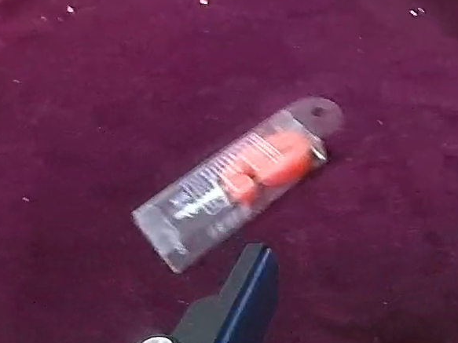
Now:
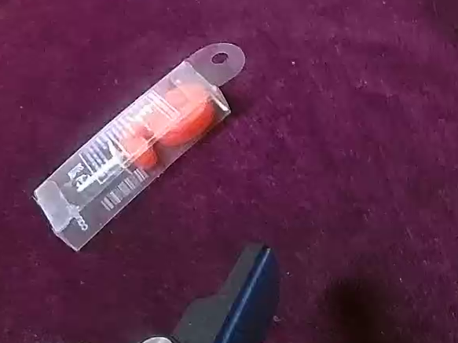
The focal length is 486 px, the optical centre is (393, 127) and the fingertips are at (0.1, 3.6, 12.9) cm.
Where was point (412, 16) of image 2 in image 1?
out of view
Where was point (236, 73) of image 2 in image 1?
[336, 127]
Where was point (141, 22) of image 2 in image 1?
[230, 63]
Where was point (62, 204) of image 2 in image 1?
[166, 229]
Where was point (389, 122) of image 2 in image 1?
out of view
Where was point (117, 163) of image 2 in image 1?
[220, 195]
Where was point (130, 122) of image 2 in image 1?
[234, 160]
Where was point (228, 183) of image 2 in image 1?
[327, 222]
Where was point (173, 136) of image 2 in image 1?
[276, 177]
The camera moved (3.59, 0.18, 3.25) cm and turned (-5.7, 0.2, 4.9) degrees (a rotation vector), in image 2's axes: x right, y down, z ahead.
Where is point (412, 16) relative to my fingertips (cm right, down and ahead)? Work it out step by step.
Same point in image 1: out of view, so can't triangulate
Estimated depth ≈ 21.7 cm
Right of the camera ≈ 0.9 cm
Down from the camera ≈ -5.1 cm
From the fingertips = (right, down, depth) − fingertips = (0.9, -5.1, 21.7) − (0.1, 3.6, 12.9) = (0.8, -8.7, 8.8) cm
Between the fingers? no
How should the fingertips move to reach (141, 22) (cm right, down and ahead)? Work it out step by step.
Same point in image 1: (230, 63)
Lens distortion: too large to triangulate
Estimated depth ≈ 24.1 cm
Right of the camera ≈ -14.1 cm
Down from the camera ≈ -5.9 cm
From the fingertips = (right, down, depth) − fingertips = (-14.1, -5.9, 24.1) − (0.1, 3.6, 12.9) = (-14.2, -9.5, 11.2) cm
Between the fingers? no
